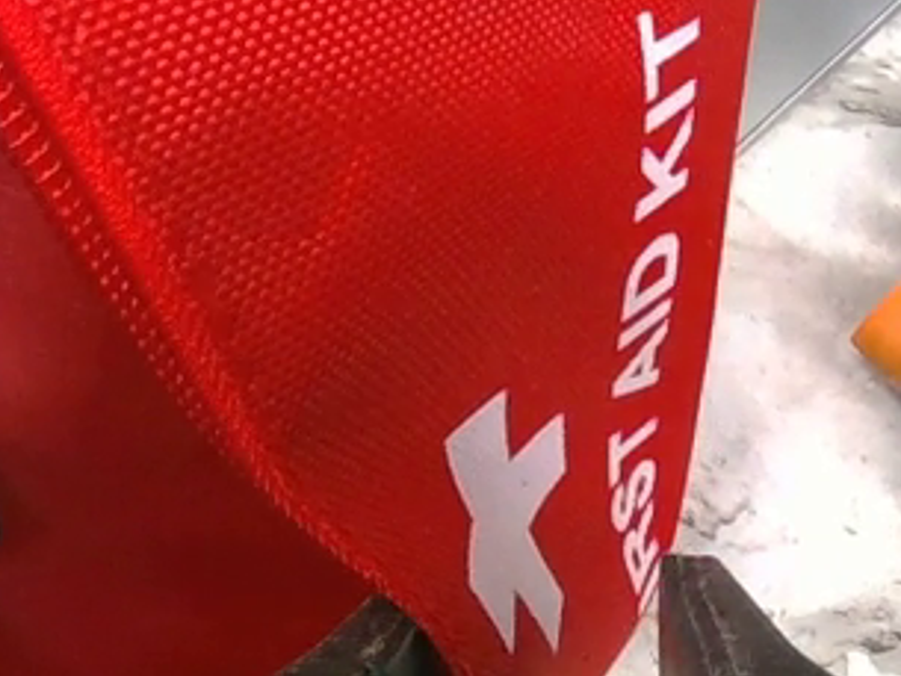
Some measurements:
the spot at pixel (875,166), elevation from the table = 0.000 m
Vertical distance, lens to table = 0.268 m
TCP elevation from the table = 0.124 m
